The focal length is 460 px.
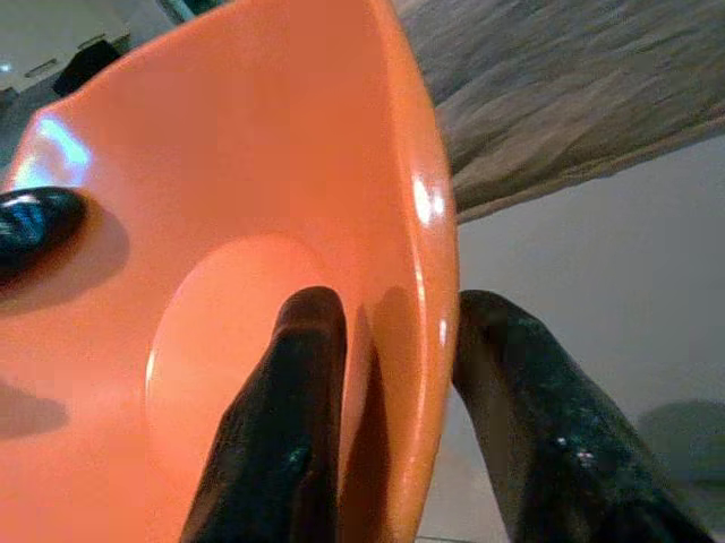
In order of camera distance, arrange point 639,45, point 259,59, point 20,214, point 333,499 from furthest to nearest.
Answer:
point 639,45 > point 20,214 > point 259,59 > point 333,499

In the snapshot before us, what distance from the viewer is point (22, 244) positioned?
175 millimetres

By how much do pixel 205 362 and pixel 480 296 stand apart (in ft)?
0.383

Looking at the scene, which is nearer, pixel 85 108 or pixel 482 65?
pixel 85 108

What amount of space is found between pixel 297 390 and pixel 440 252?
0.099 ft

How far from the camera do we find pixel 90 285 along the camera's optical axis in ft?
0.619

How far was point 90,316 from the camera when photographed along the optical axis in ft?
0.614

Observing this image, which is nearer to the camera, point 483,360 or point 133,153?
point 483,360

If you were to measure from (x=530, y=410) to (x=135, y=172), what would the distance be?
0.174 m

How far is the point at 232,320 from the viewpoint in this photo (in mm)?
166

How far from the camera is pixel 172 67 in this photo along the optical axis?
16.0cm

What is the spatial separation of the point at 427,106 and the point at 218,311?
0.384 feet

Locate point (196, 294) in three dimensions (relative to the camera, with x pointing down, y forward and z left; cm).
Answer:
(1.0, 17.8, 6.2)

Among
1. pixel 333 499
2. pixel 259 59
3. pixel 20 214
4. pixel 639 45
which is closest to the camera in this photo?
pixel 333 499

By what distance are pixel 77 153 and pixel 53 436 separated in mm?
109

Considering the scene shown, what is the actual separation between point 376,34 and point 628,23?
282 millimetres

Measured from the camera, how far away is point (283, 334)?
7.7cm

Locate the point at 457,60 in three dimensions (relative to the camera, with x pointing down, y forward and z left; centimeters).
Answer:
(-15.1, 33.6, -7.1)

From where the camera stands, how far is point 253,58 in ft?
0.465

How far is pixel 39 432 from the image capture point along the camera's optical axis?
0.563 ft

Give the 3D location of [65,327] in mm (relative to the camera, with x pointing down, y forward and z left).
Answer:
(24, 186, 117)

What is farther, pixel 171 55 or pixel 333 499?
pixel 171 55

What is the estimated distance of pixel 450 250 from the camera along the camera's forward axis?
7.4cm
